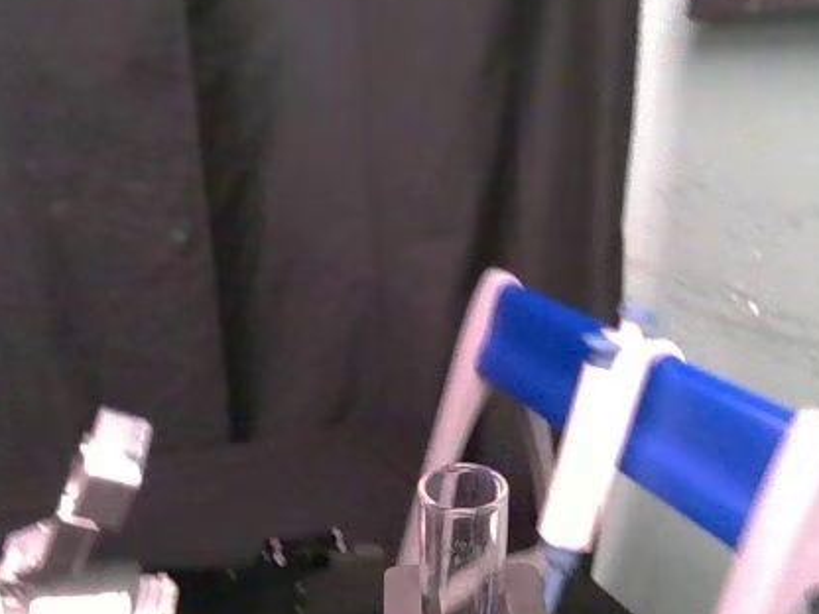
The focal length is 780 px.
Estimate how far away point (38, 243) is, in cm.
73.9
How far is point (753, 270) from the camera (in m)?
0.811
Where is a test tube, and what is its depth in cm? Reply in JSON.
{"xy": [463, 496], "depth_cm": 14.6}
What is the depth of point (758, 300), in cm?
80.9
